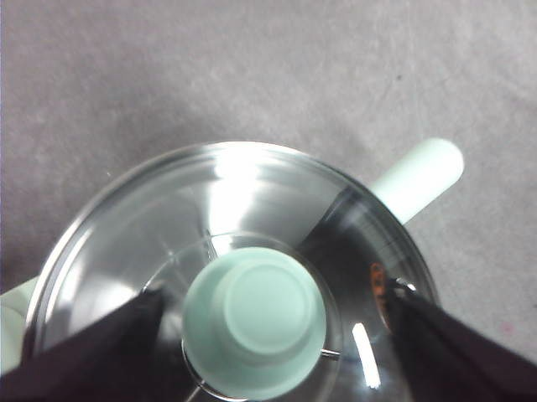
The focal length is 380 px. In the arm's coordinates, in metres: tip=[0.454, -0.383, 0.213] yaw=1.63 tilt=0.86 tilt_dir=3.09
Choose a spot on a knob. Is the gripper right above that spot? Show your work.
Knob: pixel (253, 320)
Spot straight below the gripper: (277, 292)
Offset right in the image ≈ -0.009 m
Offset up in the image ≈ -0.011 m
Image right, in the arm's axes = (cos(yaw), sin(yaw)) = (cos(1.63), sin(1.63)) = (-0.059, 0.998)
Image up, in the arm's axes = (-sin(yaw), cos(yaw)) = (-0.998, -0.059)
Move = offset right × image right + offset up × image up = -0.009 × (-0.059, 0.998) + (-0.011) × (-0.998, -0.059) = (0.012, -0.008) m
Target = tip + move = (0.454, -0.383) + (0.012, -0.008) = (0.466, -0.391) m
Length of the move = √(0.012² + (-0.008)²) = 0.014 m
Lined up (within 0.02 m)? 0.014 < 0.02, so yes
